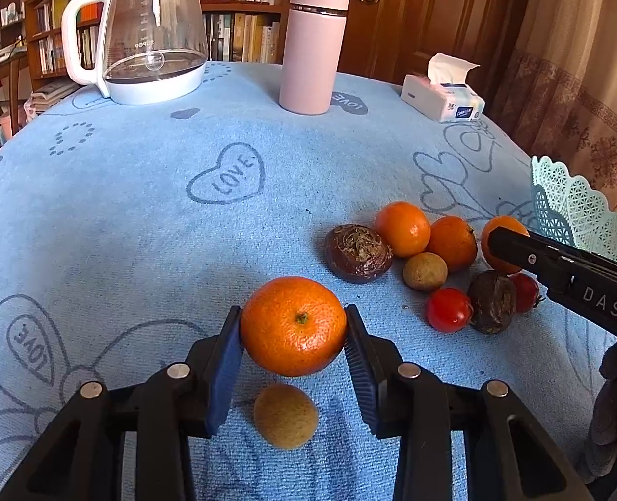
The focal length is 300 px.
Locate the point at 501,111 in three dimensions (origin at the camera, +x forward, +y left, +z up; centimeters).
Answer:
(84.3, -70.9, 48.8)

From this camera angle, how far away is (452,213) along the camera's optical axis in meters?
0.25

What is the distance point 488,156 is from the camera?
1.144ft

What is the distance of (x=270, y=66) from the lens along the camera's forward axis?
0.44 metres

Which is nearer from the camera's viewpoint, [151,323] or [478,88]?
[151,323]

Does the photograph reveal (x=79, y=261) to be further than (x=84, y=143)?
No

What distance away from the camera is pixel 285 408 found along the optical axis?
0.347ft

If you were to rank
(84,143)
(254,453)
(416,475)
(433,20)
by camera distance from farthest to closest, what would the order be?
1. (433,20)
2. (84,143)
3. (254,453)
4. (416,475)

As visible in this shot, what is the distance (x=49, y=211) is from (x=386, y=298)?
249mm

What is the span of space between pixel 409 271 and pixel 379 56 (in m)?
1.18

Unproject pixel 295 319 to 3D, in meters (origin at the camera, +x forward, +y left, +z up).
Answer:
(0.099, 0.004, -0.023)

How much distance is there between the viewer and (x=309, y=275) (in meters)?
0.18

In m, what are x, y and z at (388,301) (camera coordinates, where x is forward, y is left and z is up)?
(0.175, -0.048, -0.031)

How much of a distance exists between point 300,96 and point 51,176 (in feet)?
0.91

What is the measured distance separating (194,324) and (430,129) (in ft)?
1.23

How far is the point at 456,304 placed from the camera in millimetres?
156

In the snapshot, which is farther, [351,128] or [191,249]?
[351,128]

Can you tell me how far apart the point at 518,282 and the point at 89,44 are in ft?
5.82

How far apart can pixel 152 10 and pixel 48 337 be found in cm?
36.4

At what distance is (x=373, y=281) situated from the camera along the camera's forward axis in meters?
0.18

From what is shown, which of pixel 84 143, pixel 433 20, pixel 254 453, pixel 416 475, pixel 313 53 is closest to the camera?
pixel 416 475

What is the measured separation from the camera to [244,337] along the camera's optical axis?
0.11m

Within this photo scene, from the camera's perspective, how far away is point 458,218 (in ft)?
0.63
